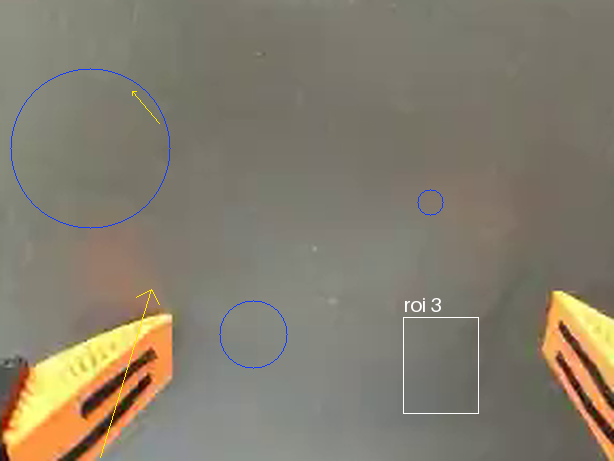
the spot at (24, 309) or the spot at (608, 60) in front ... The spot at (608, 60).
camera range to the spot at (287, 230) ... 6 inches.
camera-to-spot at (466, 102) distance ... 6 inches.
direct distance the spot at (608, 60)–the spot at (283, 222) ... 4 inches.
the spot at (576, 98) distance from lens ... 6 inches.
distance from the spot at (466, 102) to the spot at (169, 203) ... 4 inches.
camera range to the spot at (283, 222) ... 6 inches.
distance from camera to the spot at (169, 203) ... 6 inches.
